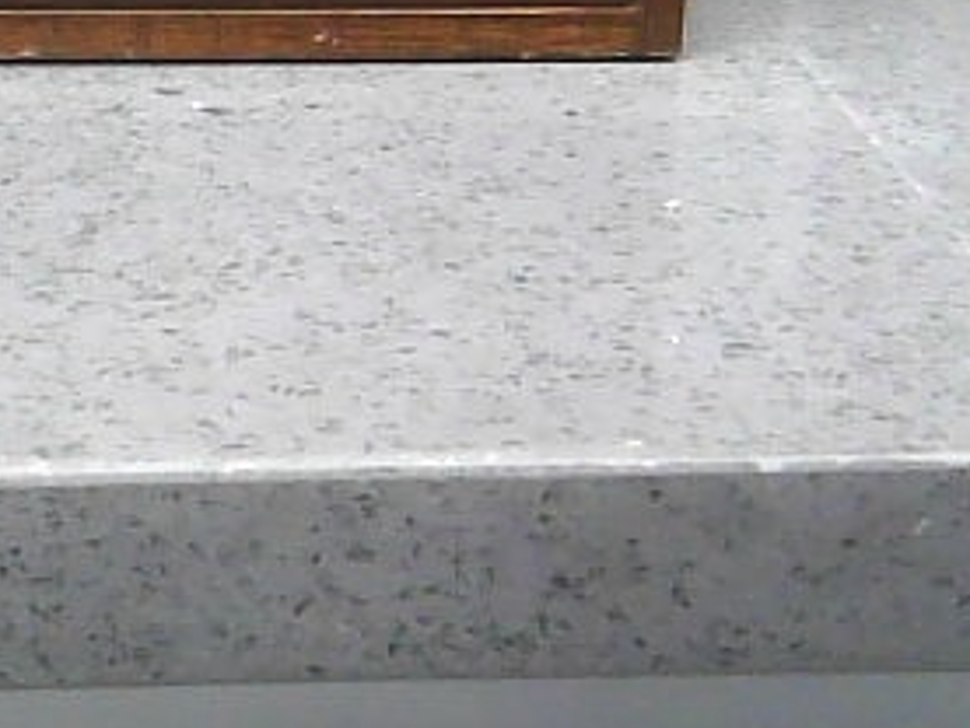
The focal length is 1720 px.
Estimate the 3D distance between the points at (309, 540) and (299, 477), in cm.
1.0
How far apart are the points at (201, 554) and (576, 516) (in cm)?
5.7
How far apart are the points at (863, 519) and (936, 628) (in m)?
0.024
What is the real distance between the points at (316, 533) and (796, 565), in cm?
7.4
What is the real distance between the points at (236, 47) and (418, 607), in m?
0.188
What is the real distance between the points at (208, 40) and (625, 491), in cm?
19.4
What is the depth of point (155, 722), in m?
0.296
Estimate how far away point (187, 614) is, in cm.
26.6
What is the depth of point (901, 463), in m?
0.261
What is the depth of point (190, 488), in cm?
25.9
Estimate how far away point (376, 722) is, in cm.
29.8
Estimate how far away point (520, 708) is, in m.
0.298
